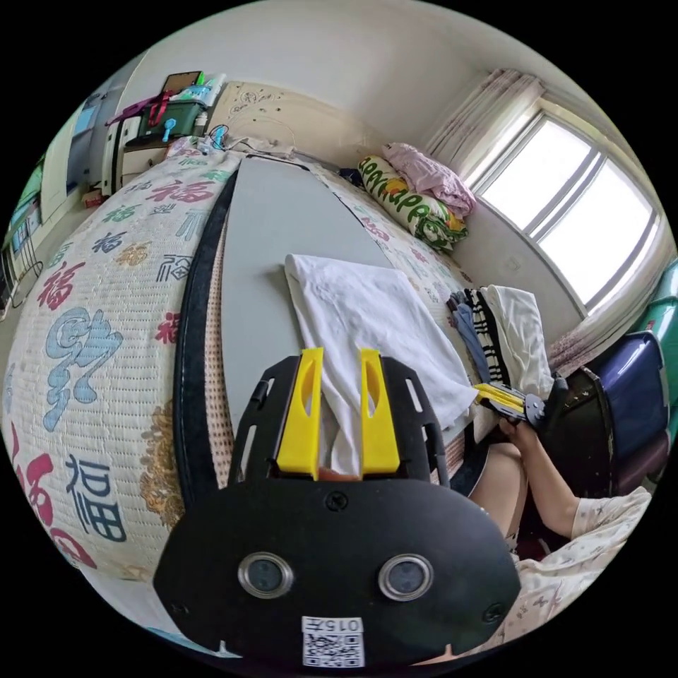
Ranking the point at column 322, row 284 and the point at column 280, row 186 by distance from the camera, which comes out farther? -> the point at column 280, row 186
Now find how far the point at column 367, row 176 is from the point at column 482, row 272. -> 1.763 metres
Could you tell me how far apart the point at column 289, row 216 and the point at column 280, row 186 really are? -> 0.439 metres
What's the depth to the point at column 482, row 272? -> 1.802 metres
